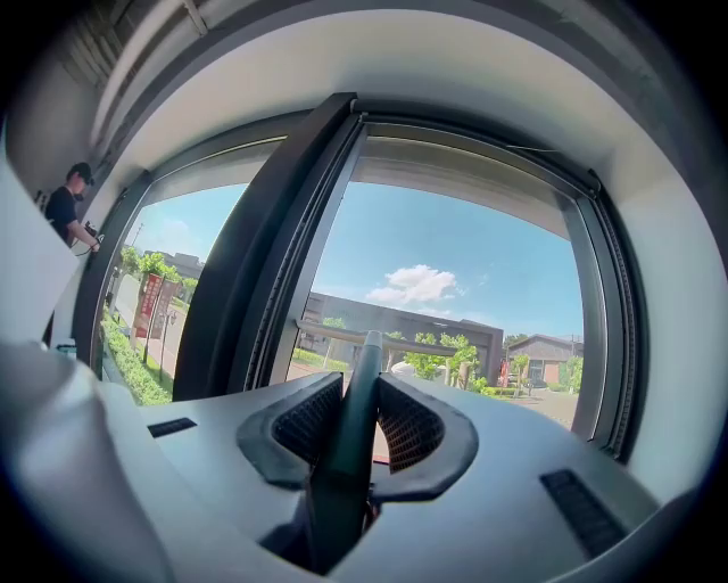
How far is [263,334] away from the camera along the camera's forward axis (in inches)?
8.11

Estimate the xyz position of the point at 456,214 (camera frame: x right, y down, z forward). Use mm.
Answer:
(227, -175, 361)

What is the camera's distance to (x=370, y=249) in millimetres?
356

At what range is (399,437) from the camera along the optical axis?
7.4 cm

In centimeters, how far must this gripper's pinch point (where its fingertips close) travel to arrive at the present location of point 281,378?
19.9

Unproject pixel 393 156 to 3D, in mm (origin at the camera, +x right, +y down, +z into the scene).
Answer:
(89, -366, 407)

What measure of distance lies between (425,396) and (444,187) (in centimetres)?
47.2

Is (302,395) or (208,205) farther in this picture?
(208,205)

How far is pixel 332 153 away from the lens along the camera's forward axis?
289 millimetres

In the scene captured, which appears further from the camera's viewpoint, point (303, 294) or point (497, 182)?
point (497, 182)

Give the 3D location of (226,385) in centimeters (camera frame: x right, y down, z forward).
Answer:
(-17.7, 12.9, 17.6)

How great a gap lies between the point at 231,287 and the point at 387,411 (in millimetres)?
221

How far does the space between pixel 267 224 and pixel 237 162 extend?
624 mm

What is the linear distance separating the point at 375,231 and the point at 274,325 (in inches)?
10.68

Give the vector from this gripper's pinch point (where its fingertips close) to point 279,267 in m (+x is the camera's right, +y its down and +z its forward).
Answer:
(-0.104, -0.082, 0.115)

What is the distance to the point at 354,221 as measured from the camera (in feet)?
1.216

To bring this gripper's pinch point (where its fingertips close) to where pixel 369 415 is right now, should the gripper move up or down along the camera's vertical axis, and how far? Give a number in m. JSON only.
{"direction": "down", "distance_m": 0.020}

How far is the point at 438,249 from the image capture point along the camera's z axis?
13.69 inches

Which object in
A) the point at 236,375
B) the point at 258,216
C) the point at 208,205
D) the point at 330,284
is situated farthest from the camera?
the point at 208,205

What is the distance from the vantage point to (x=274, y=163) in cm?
25.2

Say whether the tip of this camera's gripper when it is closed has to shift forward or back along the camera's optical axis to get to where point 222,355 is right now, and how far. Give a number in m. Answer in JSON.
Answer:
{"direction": "forward", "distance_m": 0.070}

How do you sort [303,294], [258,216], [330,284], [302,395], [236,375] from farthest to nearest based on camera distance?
[330,284], [303,294], [258,216], [236,375], [302,395]

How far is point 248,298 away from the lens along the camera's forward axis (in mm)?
207

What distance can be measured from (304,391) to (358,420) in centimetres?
3.6

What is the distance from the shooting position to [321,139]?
0.280 metres

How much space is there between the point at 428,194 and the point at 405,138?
8.53 inches

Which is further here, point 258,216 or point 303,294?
point 303,294
